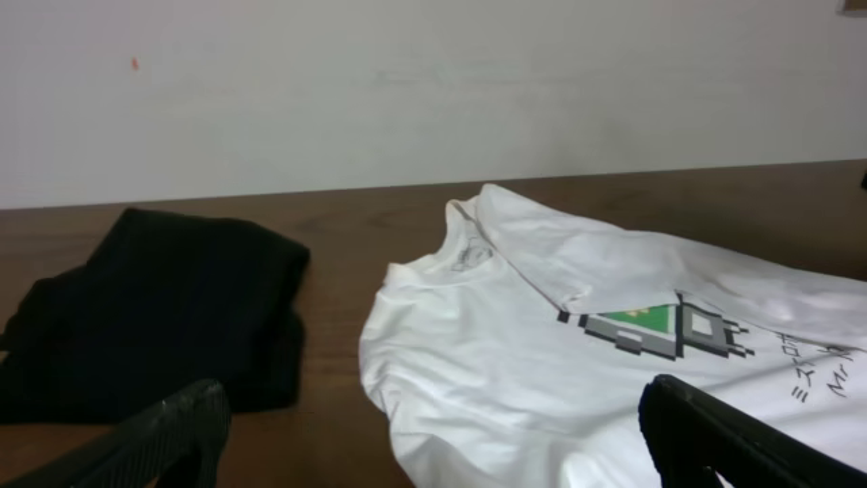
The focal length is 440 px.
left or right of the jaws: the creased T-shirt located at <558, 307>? right
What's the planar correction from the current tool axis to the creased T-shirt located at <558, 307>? 0.110 metres to the right / 0.153 metres down
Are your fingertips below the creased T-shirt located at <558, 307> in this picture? yes
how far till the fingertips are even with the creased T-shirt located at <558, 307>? ~0.260 metres
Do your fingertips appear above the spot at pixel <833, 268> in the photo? no
